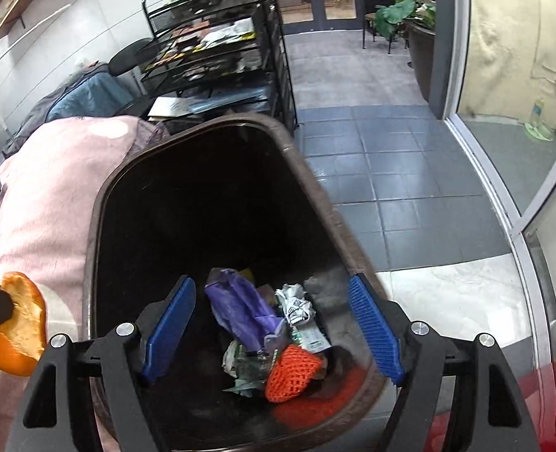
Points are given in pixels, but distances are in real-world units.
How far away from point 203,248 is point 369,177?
2.800 feet

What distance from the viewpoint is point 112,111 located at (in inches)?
36.97

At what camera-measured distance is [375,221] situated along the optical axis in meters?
0.89

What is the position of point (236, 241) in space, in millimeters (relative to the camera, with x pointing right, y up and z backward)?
(-65, -24, -393)

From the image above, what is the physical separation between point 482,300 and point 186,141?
93.8 cm

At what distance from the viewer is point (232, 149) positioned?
27.5 cm

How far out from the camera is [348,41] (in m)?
2.54

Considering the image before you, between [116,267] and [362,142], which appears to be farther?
[362,142]

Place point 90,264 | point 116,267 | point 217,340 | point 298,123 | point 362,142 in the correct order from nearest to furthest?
point 90,264 < point 116,267 < point 217,340 < point 362,142 < point 298,123

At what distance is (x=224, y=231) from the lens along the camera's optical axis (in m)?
0.37

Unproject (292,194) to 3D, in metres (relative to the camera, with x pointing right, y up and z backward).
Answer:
(0.013, 0.029, -0.228)

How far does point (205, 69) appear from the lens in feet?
1.62

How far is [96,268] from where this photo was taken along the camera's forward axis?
17.3cm

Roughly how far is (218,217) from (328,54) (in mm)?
2773

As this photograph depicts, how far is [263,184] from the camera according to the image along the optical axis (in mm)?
298

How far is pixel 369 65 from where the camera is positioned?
198.3 centimetres

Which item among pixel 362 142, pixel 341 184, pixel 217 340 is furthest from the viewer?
pixel 362 142

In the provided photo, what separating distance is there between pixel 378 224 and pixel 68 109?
1318 millimetres

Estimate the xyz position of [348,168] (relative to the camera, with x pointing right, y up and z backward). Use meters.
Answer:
(0.311, 0.252, -1.076)

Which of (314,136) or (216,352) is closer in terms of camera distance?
(216,352)

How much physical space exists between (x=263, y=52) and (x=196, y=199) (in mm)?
420

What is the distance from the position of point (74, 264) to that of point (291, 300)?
0.957ft

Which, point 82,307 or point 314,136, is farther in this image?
point 314,136
